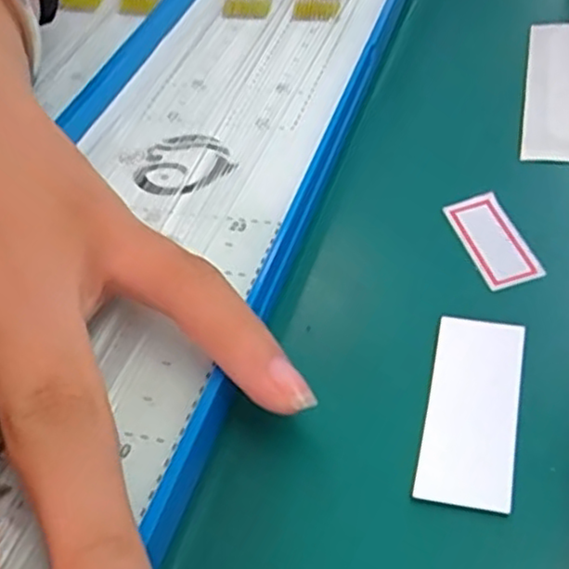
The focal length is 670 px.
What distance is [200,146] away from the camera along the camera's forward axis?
0.719ft

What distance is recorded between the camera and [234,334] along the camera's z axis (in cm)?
14.0

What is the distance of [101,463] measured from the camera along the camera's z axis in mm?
123

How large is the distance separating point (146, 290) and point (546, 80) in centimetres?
15.7

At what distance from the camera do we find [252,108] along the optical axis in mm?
232

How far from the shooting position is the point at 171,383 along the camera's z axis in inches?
6.08

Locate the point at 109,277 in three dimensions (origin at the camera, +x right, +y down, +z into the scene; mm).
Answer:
(-38, -1, 156)

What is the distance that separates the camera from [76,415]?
0.413ft

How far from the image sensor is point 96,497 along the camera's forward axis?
117 mm

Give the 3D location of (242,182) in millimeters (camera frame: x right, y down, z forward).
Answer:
(-11, -29, 203)

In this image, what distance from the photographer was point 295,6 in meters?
0.28

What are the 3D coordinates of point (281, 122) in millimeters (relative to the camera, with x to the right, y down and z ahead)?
(0, -51, 223)

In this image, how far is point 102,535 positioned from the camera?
11.2cm
